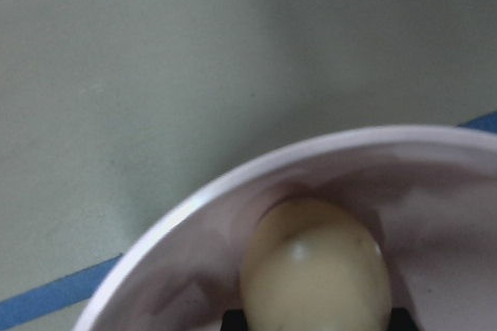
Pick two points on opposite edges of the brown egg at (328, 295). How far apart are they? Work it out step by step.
True size ≈ 4.6 cm
Edges: (242, 271), (390, 313)
Apparent size = √((390 − 242)² + (313 − 271)²) = 154 px
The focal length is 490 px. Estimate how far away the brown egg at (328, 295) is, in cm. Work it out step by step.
Depth = focal length × true size ÷ apparent size = 490 × 4.6 ÷ 154 = 14.6 cm
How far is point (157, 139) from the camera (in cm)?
16.6
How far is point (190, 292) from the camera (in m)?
0.162
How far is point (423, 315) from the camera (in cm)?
16.7
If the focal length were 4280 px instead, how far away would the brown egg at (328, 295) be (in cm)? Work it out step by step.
Depth = focal length × true size ÷ apparent size = 4280 × 4.6 ÷ 154 = 127.8 cm
